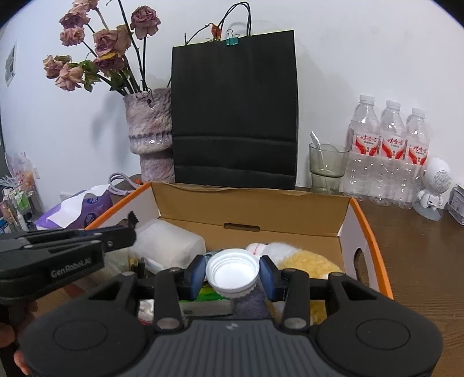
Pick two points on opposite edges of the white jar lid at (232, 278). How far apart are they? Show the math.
Actual size ≈ 3.3 cm
Opposite edges: (232, 248), (232, 299)
Size in the image = 299 - 248 = 51 px
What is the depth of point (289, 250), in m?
0.177
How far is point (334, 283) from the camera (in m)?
0.078
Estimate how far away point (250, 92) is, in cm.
34.0
